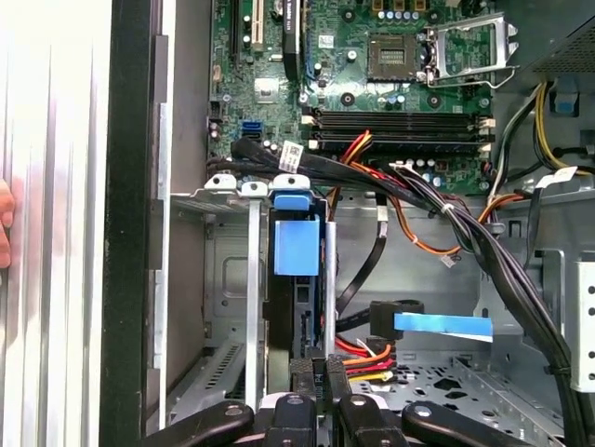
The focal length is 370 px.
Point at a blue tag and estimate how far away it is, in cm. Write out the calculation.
Location: (442, 324)
Opposite edges: (395, 318), (492, 330)
Apparent size = √((492 − 395)² + (330 − 318)²) = 98 px
Real size ≈ 3.5 cm
Distance from the camera = focal length × real size ÷ apparent size = 370 × 3.5 ÷ 98 = 13.2 cm
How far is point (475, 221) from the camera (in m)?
0.253
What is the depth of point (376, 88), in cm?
31.9
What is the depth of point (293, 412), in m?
0.102
